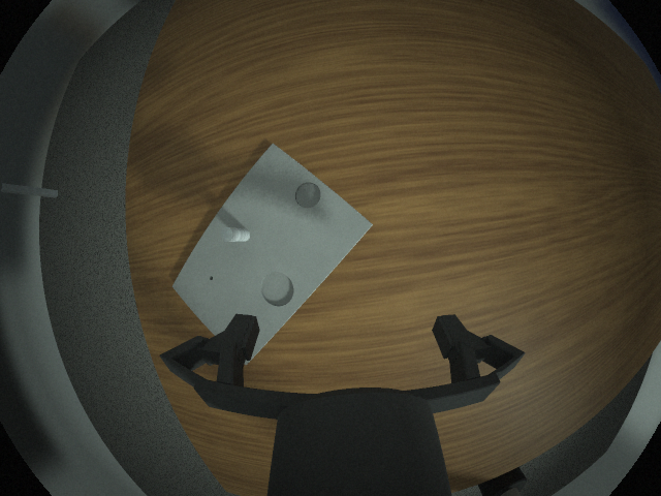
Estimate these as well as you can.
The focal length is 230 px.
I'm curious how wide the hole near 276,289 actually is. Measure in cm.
3
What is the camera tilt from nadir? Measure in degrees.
6
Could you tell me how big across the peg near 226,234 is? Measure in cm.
1
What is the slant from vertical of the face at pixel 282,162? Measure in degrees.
90
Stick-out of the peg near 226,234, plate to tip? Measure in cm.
3
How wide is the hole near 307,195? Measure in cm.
2
